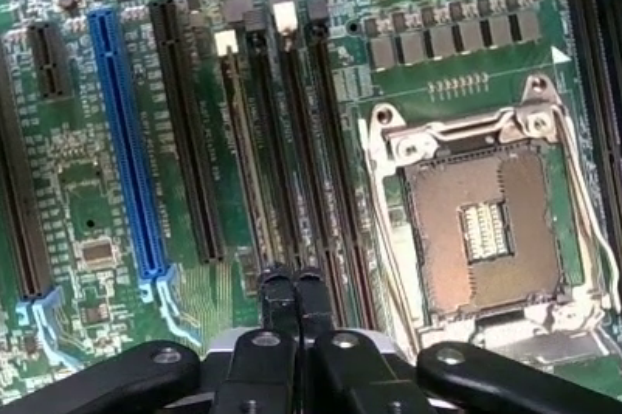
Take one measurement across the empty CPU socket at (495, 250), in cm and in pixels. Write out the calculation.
Real size ≈ 8.0 cm
Edges: (460, 117), (519, 339)
Size in the image = √((519 - 460)² + (339 - 117)²) = 230 px
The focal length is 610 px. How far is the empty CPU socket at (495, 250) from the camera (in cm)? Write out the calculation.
Depth = focal length × real size / size in the image = 610 × 8.0 / 230 = 21.2 cm
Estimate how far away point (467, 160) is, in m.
0.212
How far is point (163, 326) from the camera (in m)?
0.212
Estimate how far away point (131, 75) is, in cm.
20.9
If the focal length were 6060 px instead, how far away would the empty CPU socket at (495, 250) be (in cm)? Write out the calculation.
Depth = focal length × real size / size in the image = 6060 × 8.0 / 230 = 210.8 cm
